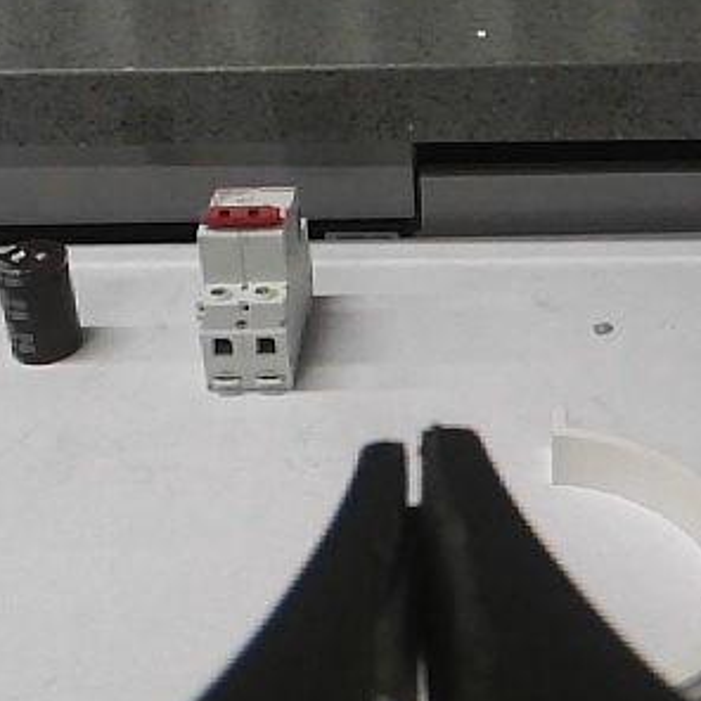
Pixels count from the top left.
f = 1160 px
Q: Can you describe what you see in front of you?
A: My dark gripper fingers point over a white surface holding a black cylinder, a white block-shaped electrical device with a red switch, and a curved off-white piece, with a speckled grey slab behind them.
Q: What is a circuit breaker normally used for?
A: It cuts off the electricity in a circuit when there is an overload or a fault.
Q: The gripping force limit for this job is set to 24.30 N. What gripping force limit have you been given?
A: My gripping force limit is 24.30 N.
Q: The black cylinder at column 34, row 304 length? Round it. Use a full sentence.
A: From one end to the other, the black cylinder at column 34, row 304 is roughly 2 inches.
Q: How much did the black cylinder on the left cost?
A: I can't tell from the photo.
